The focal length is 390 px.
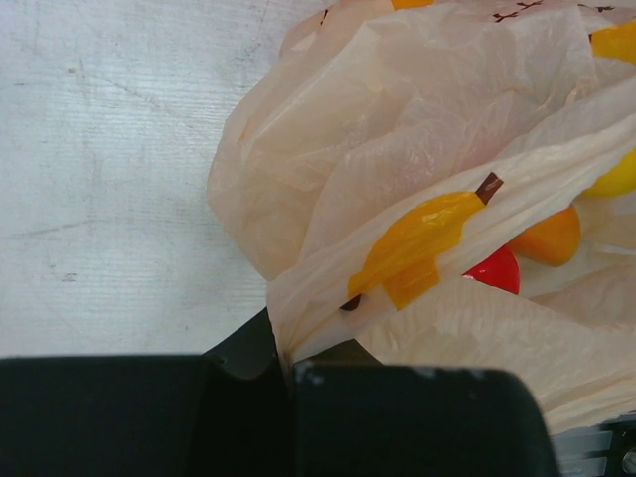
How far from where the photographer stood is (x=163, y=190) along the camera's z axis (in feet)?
0.850

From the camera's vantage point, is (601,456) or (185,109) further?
(601,456)

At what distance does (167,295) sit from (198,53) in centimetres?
16.3

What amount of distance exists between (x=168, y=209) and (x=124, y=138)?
5.2cm

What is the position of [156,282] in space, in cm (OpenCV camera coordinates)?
(-11.0, 2.7, 26.9)

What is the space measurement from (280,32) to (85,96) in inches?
5.12

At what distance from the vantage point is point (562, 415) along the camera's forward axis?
0.524 feet

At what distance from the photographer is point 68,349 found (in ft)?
0.870

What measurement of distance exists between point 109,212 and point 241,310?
11.1cm

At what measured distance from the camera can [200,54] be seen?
24.9 centimetres

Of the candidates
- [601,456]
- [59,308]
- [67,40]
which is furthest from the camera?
[601,456]

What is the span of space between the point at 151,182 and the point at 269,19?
0.434ft

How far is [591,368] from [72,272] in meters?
0.294

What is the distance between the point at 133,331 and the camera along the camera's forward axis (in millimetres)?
271

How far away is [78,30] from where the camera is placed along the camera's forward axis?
233 millimetres

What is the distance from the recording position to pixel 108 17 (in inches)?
9.27

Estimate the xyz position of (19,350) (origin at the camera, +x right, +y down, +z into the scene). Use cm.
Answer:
(-19.8, 7.2, 25.8)

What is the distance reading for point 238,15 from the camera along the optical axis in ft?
0.820

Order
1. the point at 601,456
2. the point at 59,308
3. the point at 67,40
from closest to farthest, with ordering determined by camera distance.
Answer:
the point at 67,40 → the point at 59,308 → the point at 601,456

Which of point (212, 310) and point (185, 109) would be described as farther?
point (212, 310)

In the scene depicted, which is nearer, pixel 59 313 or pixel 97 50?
pixel 97 50

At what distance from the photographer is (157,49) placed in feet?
0.800

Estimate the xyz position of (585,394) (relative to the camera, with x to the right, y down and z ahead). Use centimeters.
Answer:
(11.1, 6.2, 15.9)
